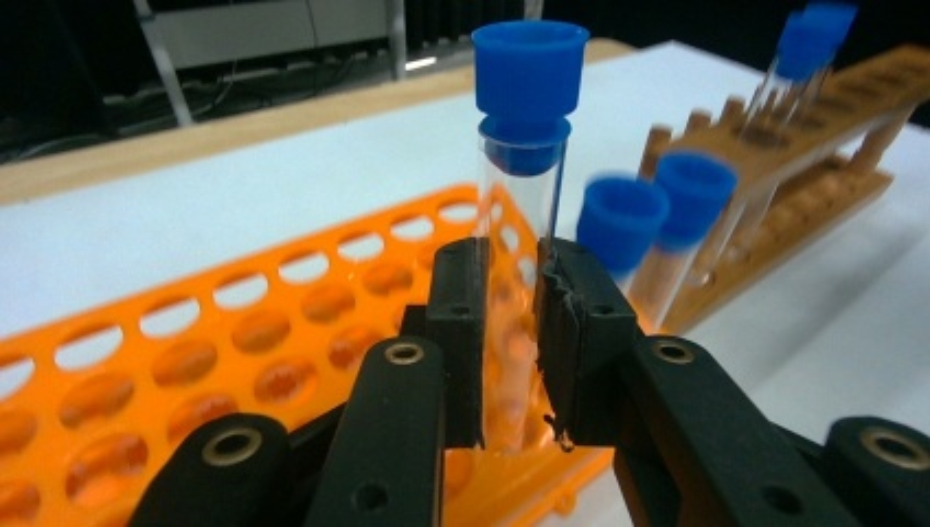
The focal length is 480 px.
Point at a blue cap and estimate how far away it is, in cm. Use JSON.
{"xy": [696, 181], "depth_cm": 9.9}
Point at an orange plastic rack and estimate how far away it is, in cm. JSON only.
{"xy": [244, 339], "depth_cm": 15.0}
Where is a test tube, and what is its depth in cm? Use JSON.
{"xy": [527, 49], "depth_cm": 5.9}
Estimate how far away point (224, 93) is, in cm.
179.2
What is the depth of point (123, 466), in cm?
11.9
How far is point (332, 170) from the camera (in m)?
0.312
